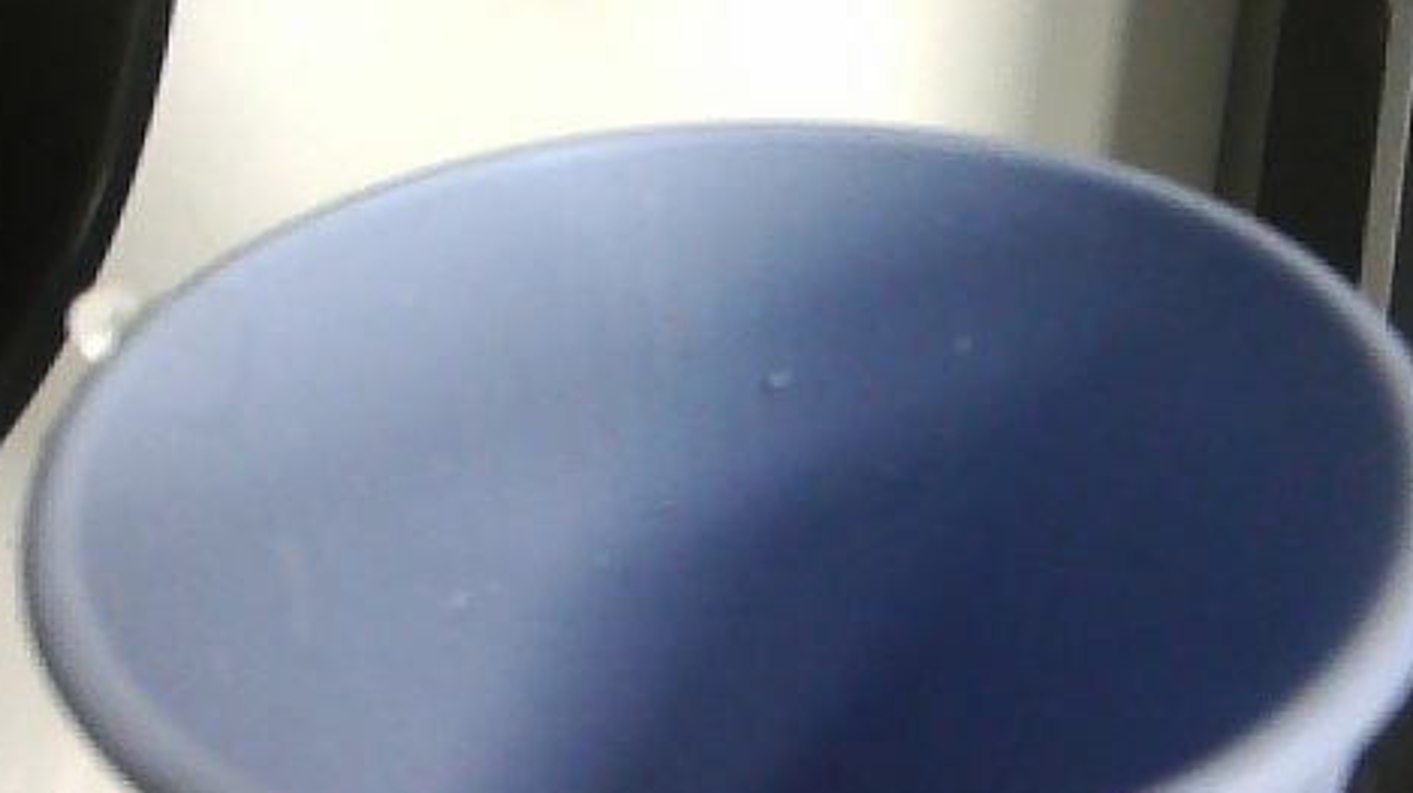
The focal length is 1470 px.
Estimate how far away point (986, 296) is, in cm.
11.9
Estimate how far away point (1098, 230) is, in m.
0.11
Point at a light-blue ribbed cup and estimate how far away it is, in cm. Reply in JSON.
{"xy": [745, 637], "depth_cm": 14.0}
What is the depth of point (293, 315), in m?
0.11
